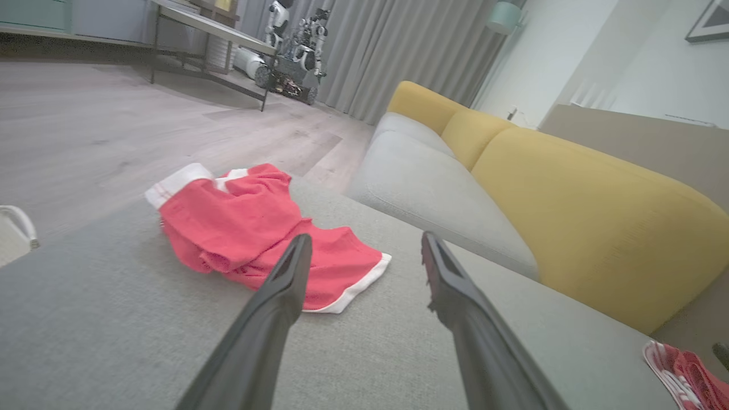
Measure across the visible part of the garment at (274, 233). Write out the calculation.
Physical size ~ 25.1 cm
Edges: (153, 187), (383, 274)
Size in the image = sqrt((383 - 153)**2 + (274 - 187)**2) = 246 px
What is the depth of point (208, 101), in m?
1.843
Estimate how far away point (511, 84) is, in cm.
250.1
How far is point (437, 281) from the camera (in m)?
0.084
